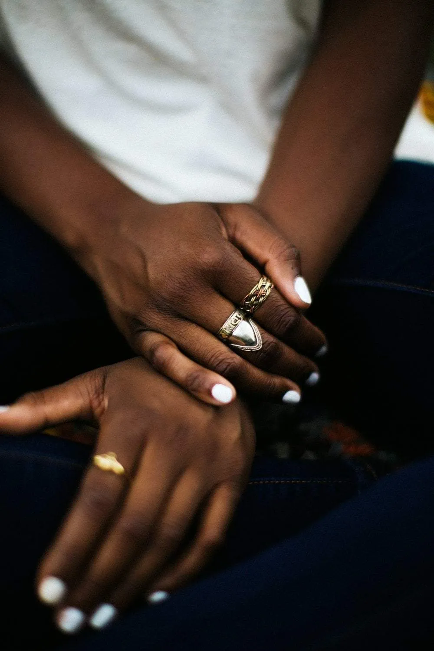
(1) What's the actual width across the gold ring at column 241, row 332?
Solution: The gold ring at column 241, row 332: about 2.4 centimetres.
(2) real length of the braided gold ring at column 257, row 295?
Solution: Maybe 2.1 centimetres.
